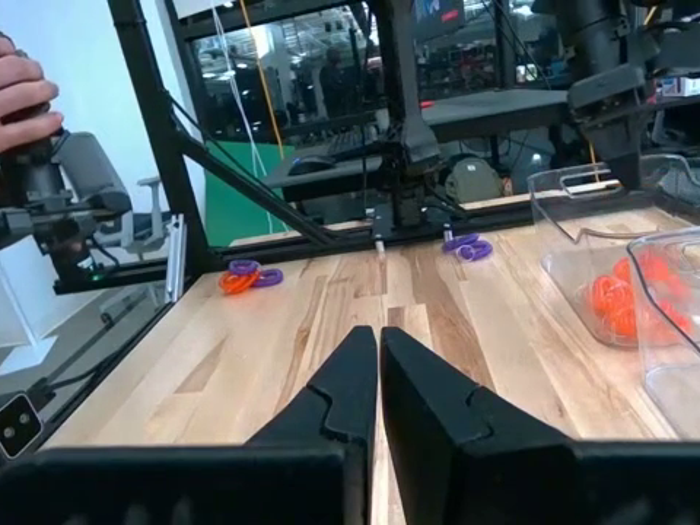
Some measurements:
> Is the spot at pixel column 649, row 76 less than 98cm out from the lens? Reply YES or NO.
YES
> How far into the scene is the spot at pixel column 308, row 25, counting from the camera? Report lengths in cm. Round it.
334cm
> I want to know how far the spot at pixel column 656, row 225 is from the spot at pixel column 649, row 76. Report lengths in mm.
277mm
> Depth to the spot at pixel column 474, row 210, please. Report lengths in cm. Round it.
80cm
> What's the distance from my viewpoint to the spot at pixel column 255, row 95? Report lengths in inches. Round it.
138in
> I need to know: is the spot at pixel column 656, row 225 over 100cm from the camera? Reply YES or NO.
NO
